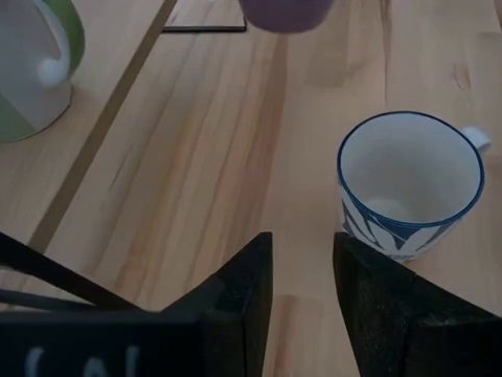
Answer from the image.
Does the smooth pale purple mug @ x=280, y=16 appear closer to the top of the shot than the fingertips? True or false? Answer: true
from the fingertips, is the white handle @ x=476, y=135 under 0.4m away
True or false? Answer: true
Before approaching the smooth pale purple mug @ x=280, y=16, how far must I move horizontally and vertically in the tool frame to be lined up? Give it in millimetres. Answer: 9mm left, 86mm up
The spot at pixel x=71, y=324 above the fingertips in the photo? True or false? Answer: false
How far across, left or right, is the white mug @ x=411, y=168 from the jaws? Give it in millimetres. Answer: 89mm right
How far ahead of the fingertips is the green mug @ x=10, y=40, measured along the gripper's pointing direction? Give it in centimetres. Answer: roughly 7.2cm
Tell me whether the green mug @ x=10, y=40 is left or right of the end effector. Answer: left
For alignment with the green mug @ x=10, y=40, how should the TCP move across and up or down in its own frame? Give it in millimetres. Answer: 133mm left, 68mm up
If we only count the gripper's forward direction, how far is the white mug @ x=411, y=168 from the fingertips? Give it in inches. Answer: roughly 5.7in
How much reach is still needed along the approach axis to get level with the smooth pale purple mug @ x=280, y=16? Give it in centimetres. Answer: roughly 13.4cm
